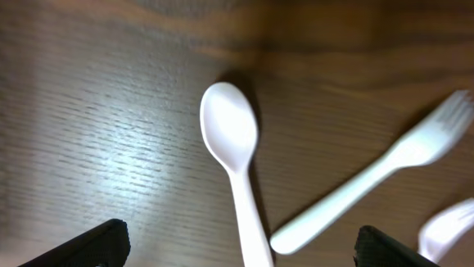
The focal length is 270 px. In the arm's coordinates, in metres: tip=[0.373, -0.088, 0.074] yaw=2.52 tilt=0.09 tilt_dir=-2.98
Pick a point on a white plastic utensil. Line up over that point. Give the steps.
White plastic utensil: at (428, 140)
Going straight down, the gripper lands at: (232, 157)
Offset right in the picture ≈ 0.121 m
Offset up in the picture ≈ 0.012 m
Picture right, in the arm's axes = (cos(yaw), sin(yaw)) = (cos(2.52), sin(2.52)) = (-0.813, 0.582)
Picture up, in the arm's axes = (-sin(yaw), cos(yaw)) = (-0.582, -0.813)
Move = offset right * picture right + offset up * picture up = 0.121 * (-0.813, 0.582) + 0.012 * (-0.582, -0.813) = (-0.105, 0.061) m
Target = tip + move = (0.373, -0.088) + (-0.105, 0.061) = (0.268, -0.027) m
Length of the move = sqrt((-0.105)^2 + 0.061^2) = 0.121 m
Already lined up (within 0.02 m)? 0.121 >= 0.02, so no
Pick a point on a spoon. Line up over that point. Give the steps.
Spoon: at (228, 122)
Going straight down, the gripper lands at: (232, 157)
Offset right in the picture ≈ -0.002 m
Offset up in the picture ≈ 0.023 m
Picture right, in the arm's axes = (cos(yaw), sin(yaw)) = (cos(2.52), sin(2.52)) = (-0.813, 0.582)
Picture up, in the arm's axes = (-sin(yaw), cos(yaw)) = (-0.582, -0.813)
Move = offset right * picture right + offset up * picture up = -0.002 * (-0.813, 0.582) + 0.023 * (-0.582, -0.813) = (-0.012, -0.020) m
Target = tip + move = (0.373, -0.088) + (-0.012, -0.020) = (0.361, -0.108) m
Length of the move = sqrt((-0.012)^2 + (-0.020)^2) = 0.023 m
Already lined up (within 0.02 m)? 0.023 >= 0.02, so no
